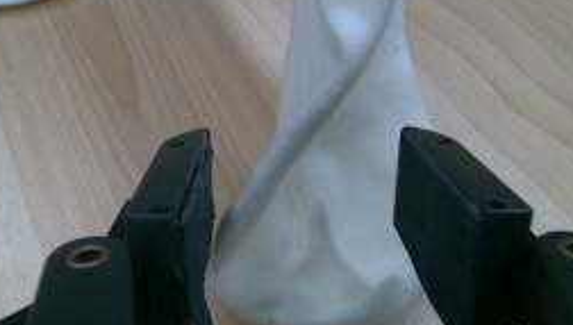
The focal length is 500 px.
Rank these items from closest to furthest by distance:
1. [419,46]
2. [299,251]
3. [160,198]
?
[160,198] → [299,251] → [419,46]

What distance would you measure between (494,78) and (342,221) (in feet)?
0.287

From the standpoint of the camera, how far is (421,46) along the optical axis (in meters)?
0.173

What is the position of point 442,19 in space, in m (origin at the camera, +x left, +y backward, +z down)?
(-0.056, -0.179, -0.052)

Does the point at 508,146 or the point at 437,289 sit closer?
the point at 437,289

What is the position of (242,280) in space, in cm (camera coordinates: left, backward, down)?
(1.1, -12.6, 3.0)

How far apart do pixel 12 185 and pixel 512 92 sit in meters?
0.159

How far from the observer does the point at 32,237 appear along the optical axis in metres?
0.134

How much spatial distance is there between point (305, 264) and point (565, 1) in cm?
14.9

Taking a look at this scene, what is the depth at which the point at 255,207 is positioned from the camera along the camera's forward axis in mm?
117

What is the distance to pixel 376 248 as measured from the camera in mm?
116

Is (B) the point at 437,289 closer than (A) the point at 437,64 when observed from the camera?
Yes

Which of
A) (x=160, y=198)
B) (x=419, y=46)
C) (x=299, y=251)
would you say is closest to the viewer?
(x=160, y=198)

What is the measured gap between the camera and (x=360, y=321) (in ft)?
0.417

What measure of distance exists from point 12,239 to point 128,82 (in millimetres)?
59

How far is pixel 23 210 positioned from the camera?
0.138 meters

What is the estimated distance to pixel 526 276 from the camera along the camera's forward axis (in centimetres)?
6.8

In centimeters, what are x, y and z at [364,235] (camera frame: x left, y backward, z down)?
(-1.8, -11.6, 1.7)

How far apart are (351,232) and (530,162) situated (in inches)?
2.83

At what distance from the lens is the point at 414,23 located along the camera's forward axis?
177 mm

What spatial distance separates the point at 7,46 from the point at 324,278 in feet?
0.434

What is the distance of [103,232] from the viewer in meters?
0.136

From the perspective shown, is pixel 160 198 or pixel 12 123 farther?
pixel 12 123
